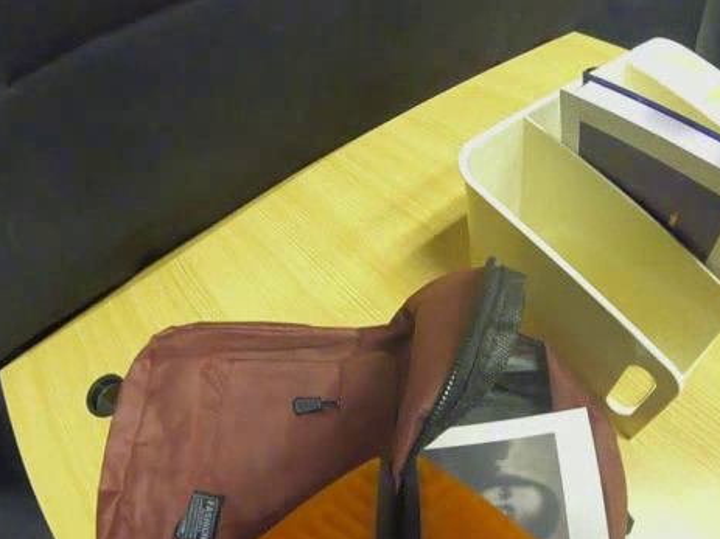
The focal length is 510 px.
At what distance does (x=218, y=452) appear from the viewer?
0.988 ft

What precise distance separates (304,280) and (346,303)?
0.056m

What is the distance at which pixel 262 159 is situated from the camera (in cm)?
52.3

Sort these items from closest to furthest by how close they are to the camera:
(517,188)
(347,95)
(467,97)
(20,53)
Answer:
(20,53) < (517,188) < (347,95) < (467,97)

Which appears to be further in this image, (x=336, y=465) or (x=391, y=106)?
(x=391, y=106)

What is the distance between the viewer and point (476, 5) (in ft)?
1.768

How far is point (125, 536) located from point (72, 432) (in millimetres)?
216

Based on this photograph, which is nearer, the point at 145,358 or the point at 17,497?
the point at 145,358

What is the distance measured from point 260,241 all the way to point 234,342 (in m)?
0.225

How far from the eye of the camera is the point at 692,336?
0.321m

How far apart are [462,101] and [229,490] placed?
61.0 centimetres

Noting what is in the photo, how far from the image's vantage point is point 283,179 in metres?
0.584

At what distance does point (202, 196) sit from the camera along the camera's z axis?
0.502m

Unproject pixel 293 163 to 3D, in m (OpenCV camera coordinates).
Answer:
(-0.079, -0.140, 0.565)

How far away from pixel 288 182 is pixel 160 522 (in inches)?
17.62

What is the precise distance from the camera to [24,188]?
33.8 centimetres

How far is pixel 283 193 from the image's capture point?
0.581m

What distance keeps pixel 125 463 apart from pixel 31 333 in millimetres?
277

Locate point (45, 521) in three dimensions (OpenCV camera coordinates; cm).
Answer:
(-31.7, 28.3, 36.2)

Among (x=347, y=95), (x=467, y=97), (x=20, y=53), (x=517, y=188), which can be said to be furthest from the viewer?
(x=467, y=97)

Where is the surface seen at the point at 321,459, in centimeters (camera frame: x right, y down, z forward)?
(-2.6, 14.0, 30.1)

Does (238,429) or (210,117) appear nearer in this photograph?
(238,429)

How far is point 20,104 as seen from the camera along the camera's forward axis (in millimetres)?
284
